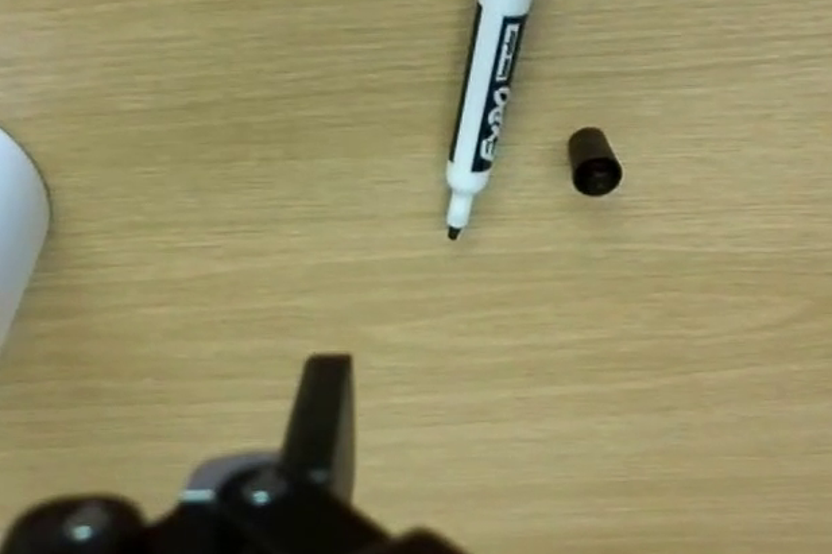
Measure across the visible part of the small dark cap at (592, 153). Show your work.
Real size: about 2.8 cm
Opposite edges: (588, 128), (601, 196)
Apparent size = sqrt((601 - 588)^2 + (196 - 128)^2) = 69 px
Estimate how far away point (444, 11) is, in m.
0.348
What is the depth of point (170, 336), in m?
0.434
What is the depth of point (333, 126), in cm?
37.4
